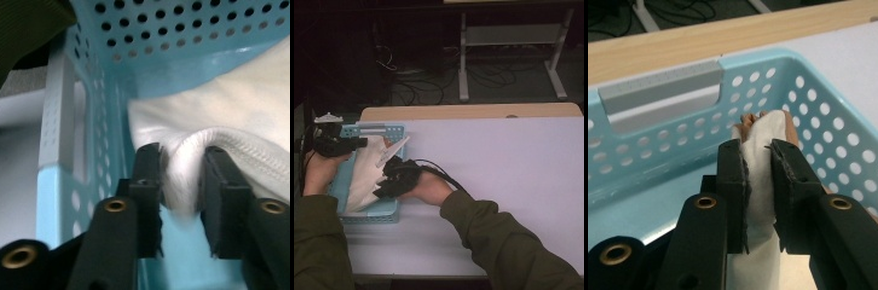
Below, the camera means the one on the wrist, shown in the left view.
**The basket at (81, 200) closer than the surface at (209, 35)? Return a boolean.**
True

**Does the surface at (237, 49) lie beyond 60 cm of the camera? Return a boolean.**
False

